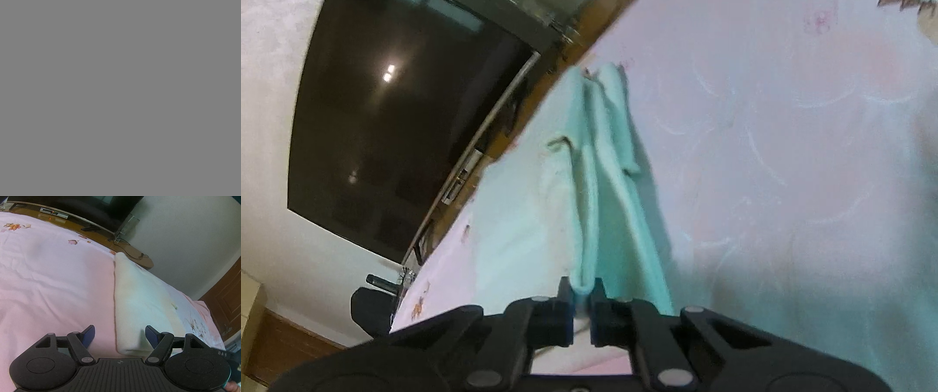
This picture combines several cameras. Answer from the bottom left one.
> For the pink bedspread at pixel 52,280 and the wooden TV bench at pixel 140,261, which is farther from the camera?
wooden TV bench
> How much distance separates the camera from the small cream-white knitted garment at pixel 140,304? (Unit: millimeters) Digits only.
197
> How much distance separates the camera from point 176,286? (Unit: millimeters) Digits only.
1542
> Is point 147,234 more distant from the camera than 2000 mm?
No
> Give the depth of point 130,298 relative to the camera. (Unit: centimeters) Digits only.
20.0
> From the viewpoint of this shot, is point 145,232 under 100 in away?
Yes
